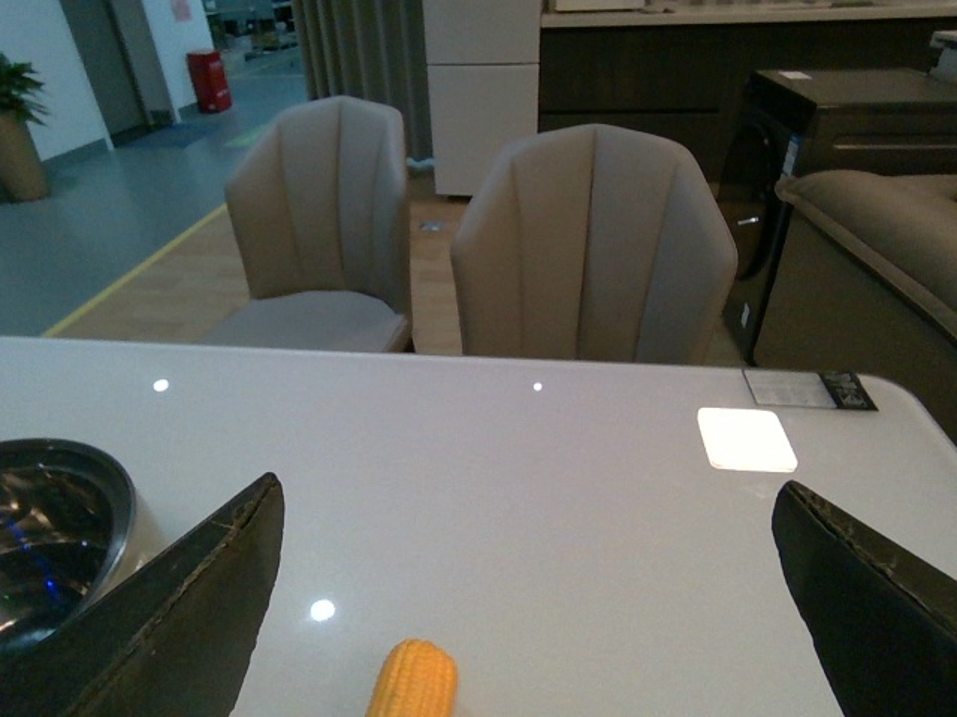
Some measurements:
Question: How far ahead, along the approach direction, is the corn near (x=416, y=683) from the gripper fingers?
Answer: Roughly 5.9 in.

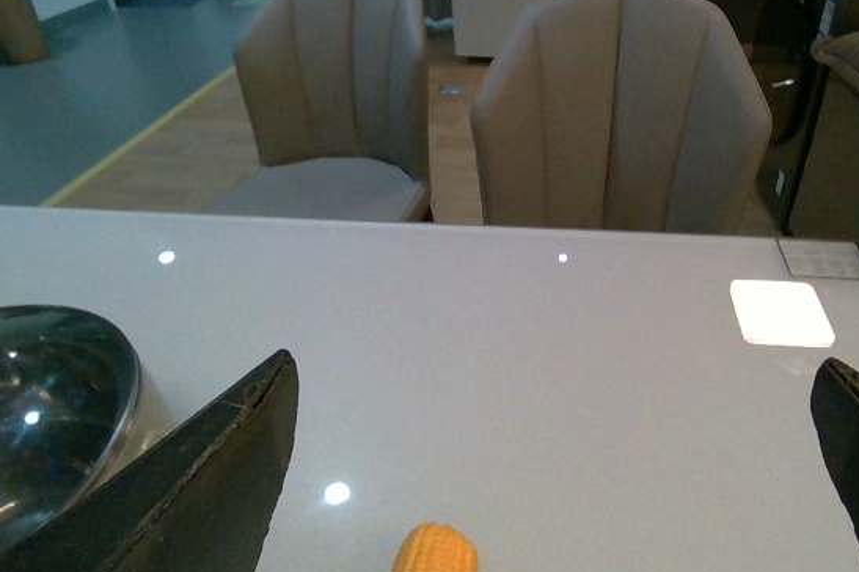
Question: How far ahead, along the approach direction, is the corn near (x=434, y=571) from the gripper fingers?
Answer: Roughly 5.9 in.

